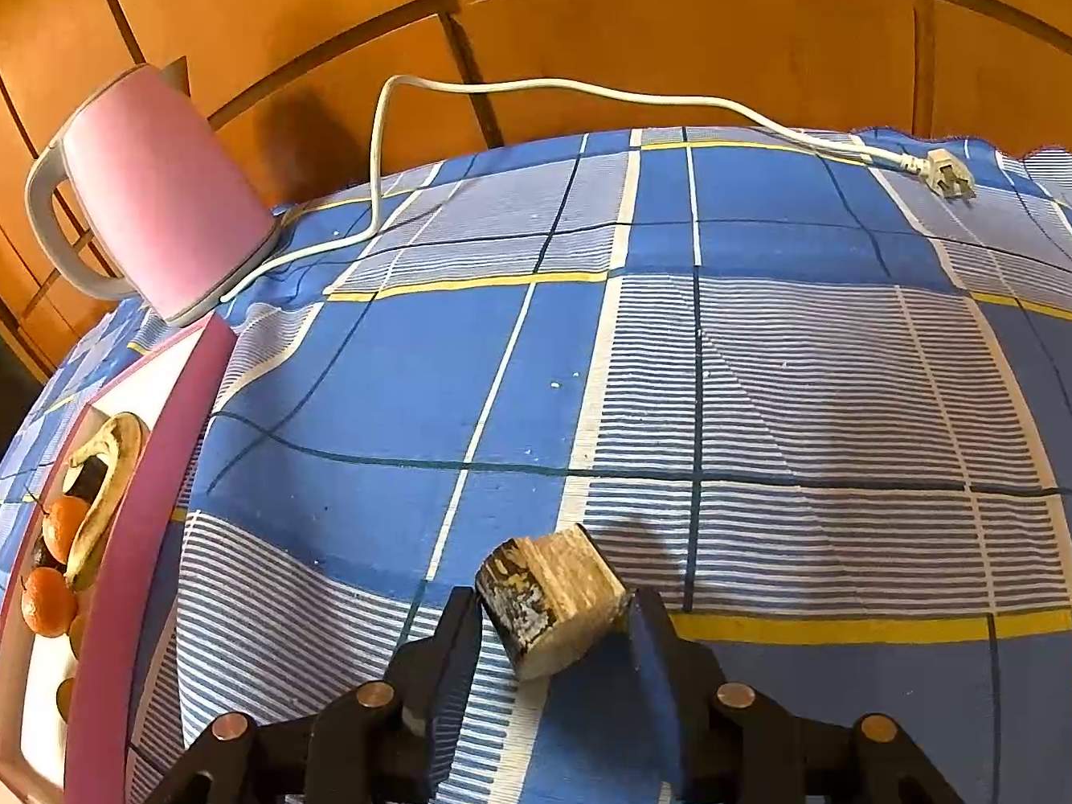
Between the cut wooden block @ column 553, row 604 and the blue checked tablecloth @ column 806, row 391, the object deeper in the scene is the blue checked tablecloth.
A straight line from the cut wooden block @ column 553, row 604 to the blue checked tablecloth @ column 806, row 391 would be 11.5 centimetres long.
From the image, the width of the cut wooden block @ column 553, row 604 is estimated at 2.9 centimetres.
